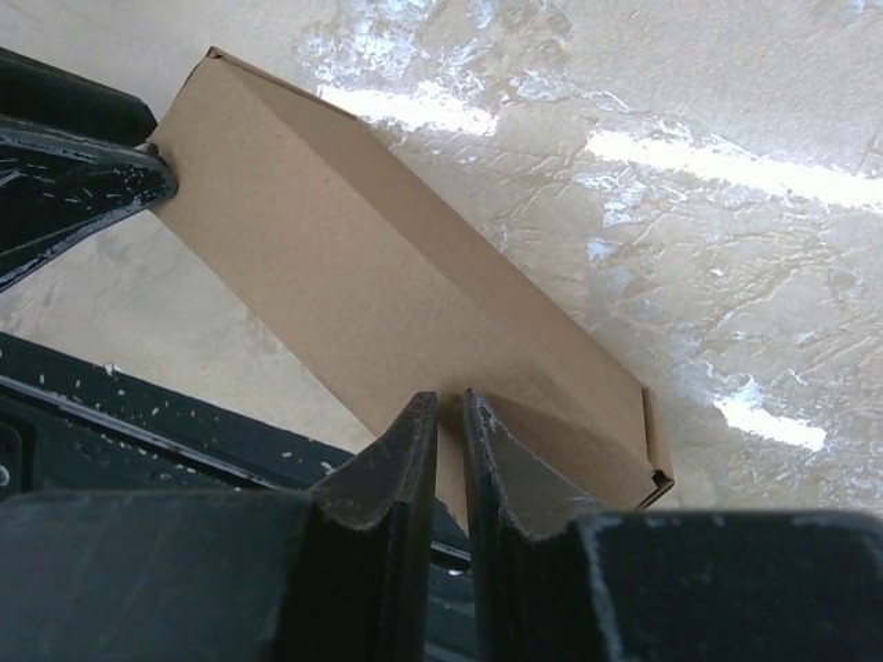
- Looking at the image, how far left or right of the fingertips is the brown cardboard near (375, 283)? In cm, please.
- left: 2.0 cm
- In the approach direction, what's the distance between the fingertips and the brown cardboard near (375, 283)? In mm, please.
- 30 mm
